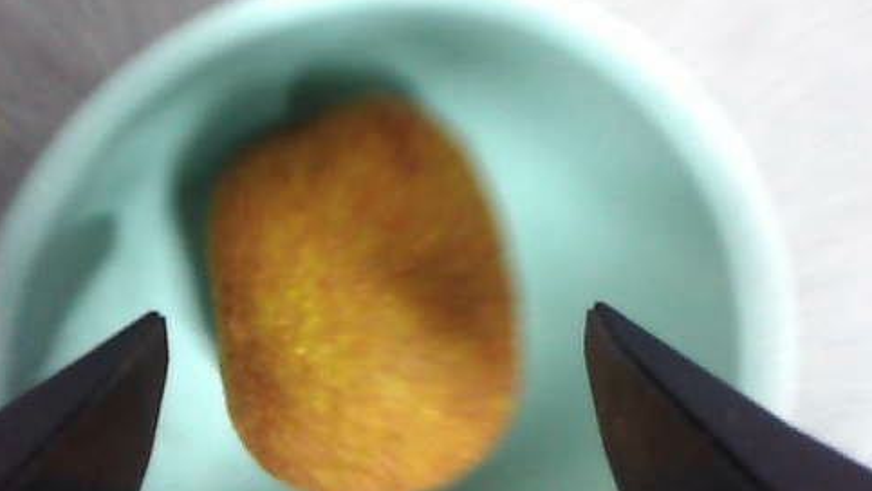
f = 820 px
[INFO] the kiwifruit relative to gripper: left by 4 mm, up by 1 mm, forward by 6 mm
